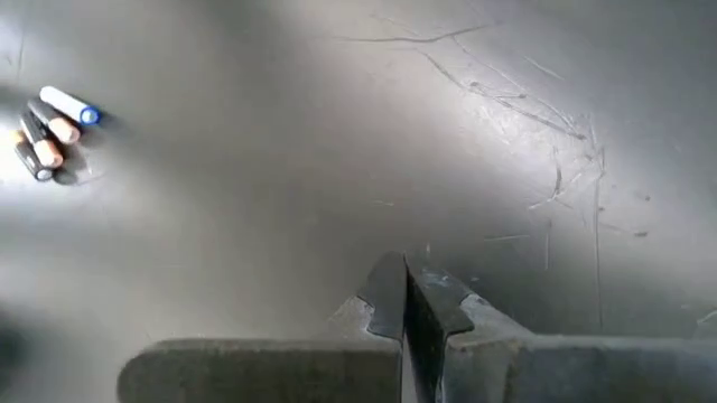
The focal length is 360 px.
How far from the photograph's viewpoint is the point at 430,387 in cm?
7.3

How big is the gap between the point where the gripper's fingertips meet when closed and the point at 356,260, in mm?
42

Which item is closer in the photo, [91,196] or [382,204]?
[382,204]

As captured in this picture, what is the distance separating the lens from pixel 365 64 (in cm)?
15.8

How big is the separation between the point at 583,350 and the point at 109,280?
0.762 ft

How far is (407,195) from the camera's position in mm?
144

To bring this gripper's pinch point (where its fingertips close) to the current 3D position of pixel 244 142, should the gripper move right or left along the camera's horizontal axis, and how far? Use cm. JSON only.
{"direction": "left", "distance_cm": 6.6}

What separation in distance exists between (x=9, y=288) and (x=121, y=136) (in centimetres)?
13.0

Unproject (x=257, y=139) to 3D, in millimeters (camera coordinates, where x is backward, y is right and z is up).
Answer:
(-174, -49, 30)

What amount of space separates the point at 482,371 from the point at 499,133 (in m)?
0.10

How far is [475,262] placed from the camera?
0.13m

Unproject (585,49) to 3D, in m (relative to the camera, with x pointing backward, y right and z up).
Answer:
(-0.127, 0.080, 0.054)

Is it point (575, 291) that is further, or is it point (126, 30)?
point (126, 30)

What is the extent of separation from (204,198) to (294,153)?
54 millimetres

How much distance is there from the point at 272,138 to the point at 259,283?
67mm

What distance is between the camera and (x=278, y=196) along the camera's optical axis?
0.544 ft

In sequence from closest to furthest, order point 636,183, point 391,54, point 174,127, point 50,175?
point 636,183 < point 391,54 < point 174,127 < point 50,175

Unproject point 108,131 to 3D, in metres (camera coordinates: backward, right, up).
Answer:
(-0.212, -0.148, 0.042)

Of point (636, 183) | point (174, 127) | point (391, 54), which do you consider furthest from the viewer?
point (174, 127)

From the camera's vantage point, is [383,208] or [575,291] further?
[383,208]

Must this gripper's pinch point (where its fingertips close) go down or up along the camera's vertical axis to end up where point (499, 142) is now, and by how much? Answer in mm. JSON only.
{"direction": "up", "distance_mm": 40}

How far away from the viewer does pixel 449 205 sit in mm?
138

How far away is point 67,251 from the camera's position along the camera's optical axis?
214mm

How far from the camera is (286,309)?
0.16 meters

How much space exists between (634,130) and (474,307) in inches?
3.80

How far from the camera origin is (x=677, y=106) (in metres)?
0.12

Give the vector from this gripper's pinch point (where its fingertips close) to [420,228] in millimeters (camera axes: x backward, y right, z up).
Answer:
(-32, 13, 8)
